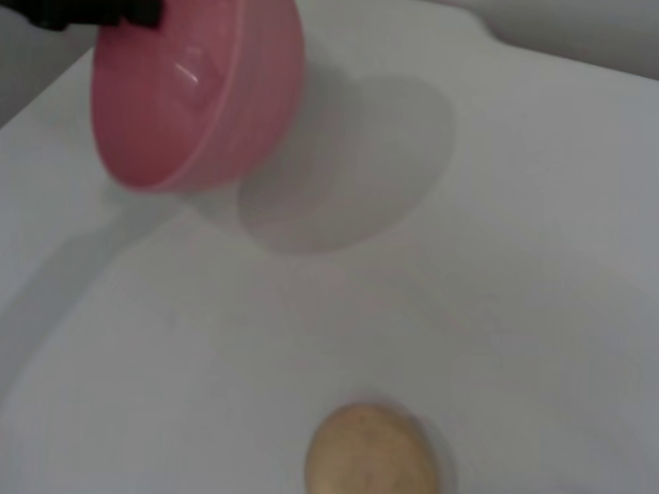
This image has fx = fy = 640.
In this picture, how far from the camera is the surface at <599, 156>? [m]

0.364 metres

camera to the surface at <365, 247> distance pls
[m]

0.389 metres

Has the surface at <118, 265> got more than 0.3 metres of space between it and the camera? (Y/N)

Y

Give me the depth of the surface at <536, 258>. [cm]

34.0 centimetres

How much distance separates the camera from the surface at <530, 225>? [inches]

13.9 inches

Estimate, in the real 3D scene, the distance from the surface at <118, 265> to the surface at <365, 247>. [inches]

7.5 inches

